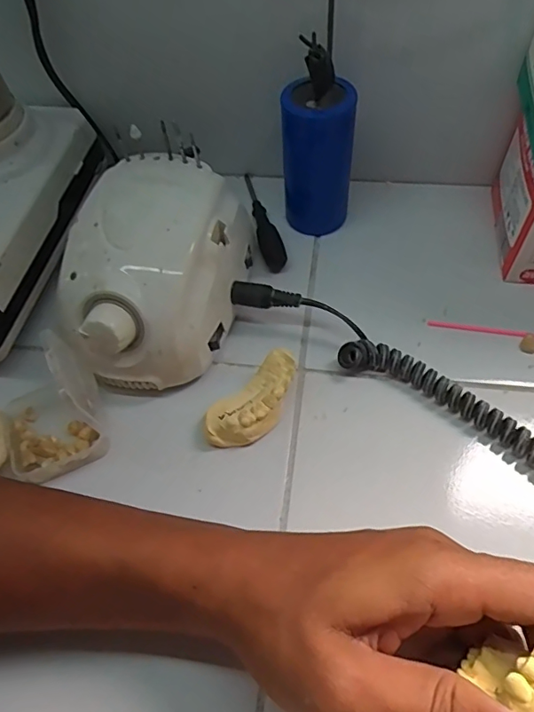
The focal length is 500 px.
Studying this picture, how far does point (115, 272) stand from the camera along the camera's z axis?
0.946 ft

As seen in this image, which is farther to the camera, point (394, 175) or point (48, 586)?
point (394, 175)

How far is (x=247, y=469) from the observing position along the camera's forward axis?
300 mm

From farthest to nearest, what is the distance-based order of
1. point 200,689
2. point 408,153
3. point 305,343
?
point 408,153, point 305,343, point 200,689

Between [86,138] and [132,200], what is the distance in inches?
4.26

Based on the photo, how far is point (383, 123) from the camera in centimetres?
43.1

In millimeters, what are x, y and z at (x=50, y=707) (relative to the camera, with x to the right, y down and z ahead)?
(-102, 165, 236)

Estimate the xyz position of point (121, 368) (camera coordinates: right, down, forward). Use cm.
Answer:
(-8.8, 0.8, 30.5)

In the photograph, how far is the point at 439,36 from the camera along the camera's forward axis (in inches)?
16.61

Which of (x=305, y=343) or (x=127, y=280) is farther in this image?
(x=305, y=343)

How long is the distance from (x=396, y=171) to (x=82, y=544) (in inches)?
15.22

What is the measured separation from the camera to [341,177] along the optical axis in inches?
14.47

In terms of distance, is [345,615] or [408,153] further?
[408,153]

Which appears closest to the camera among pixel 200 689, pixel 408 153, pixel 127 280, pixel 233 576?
pixel 233 576

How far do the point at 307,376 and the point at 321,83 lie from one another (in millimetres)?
186

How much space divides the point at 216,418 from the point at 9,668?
15.7 cm

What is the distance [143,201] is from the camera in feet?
1.019

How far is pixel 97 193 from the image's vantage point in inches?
12.59

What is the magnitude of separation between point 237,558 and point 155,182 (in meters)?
0.230

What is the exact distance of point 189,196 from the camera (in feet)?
1.011

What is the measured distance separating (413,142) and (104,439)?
14.11 inches

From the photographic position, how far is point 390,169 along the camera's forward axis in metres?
0.443

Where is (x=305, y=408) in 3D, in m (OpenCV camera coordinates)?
(0.024, 0.033, 0.318)
